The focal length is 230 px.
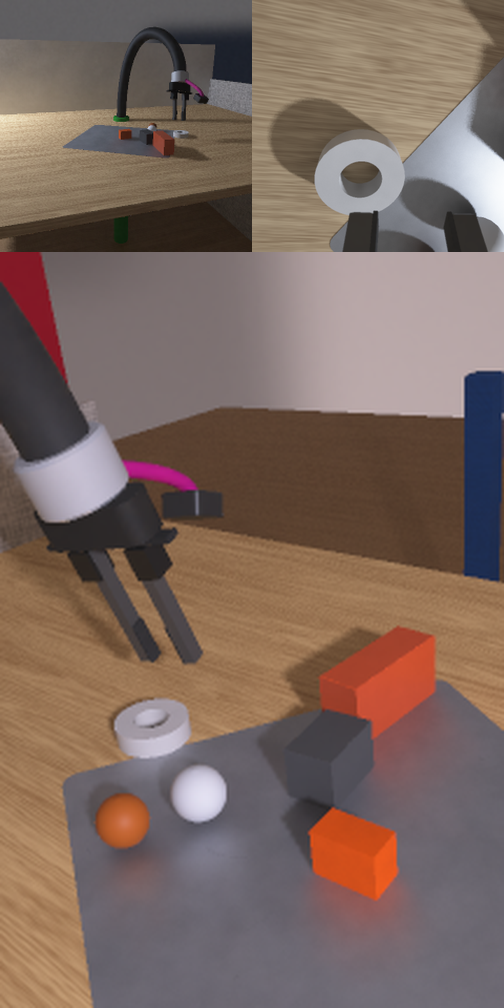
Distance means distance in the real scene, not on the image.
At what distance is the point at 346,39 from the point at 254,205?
0.498 feet

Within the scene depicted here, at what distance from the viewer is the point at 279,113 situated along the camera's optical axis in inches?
6.83

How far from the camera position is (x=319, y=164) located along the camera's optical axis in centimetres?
16.9

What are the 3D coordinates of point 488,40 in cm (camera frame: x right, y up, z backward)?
(8.0, 6.3, -16.6)

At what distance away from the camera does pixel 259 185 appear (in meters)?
0.193

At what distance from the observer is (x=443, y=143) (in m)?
0.193

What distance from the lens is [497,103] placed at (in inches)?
7.25

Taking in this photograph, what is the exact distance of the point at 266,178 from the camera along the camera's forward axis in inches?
7.53

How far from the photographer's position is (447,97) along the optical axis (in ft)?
0.588

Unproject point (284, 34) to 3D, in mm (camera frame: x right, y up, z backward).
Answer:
(-61, 59, -155)

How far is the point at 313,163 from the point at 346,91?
6.4 cm

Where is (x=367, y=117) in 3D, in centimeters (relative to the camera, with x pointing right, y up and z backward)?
(-0.8, 0.7, -18.0)

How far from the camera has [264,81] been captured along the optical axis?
16.5 centimetres

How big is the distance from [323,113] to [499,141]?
14.8 cm

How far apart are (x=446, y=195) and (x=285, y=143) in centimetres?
14.6

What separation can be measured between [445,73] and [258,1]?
131 millimetres

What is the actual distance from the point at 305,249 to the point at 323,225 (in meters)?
0.032

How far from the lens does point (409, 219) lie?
0.717ft
